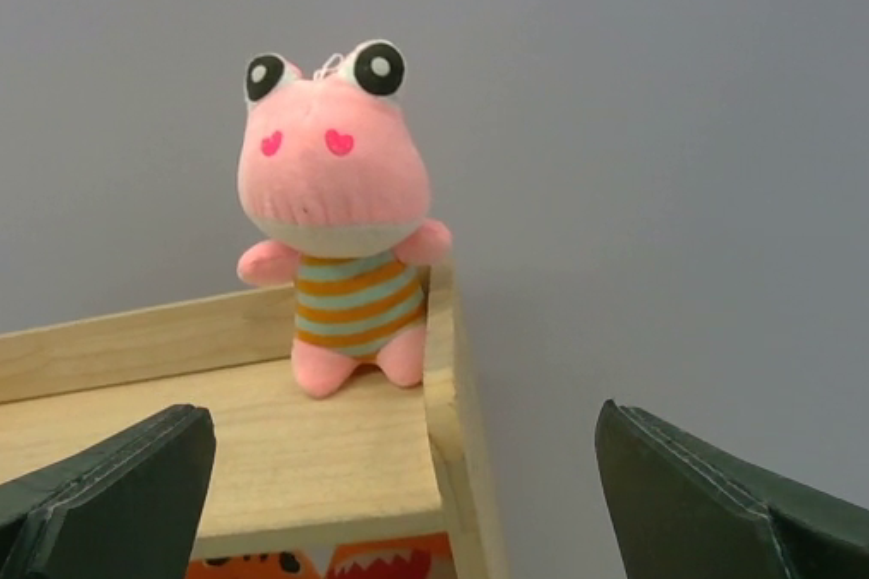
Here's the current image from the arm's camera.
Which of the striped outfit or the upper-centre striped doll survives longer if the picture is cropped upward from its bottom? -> the upper-centre striped doll
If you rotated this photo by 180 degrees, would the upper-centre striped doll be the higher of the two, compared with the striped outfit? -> no
